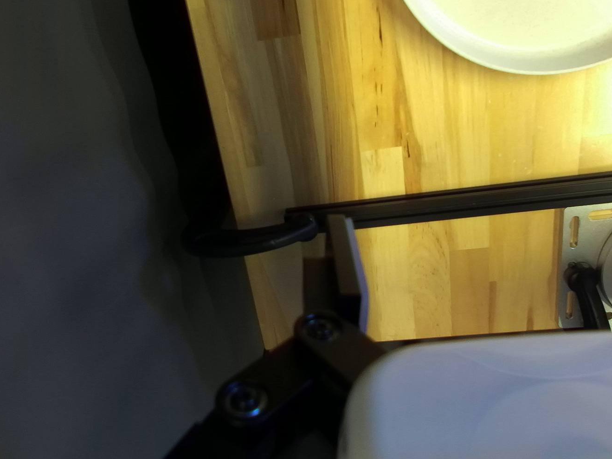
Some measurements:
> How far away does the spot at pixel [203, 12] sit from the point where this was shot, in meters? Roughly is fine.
0.38 meters.
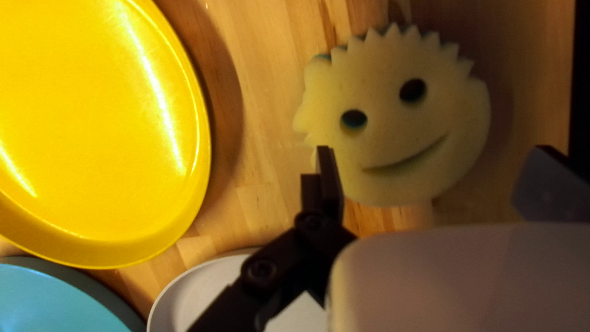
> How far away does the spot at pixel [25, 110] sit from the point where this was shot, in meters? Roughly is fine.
0.25 meters.
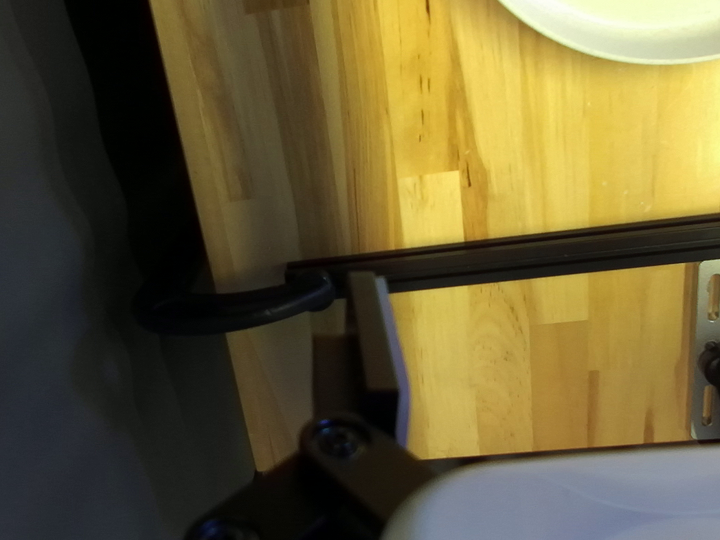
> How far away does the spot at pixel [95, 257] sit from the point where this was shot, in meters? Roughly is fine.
0.50 meters.
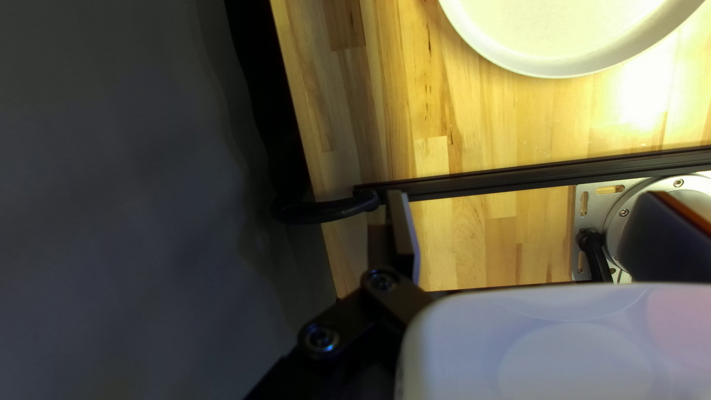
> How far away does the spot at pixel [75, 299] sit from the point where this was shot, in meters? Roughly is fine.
0.27 meters.
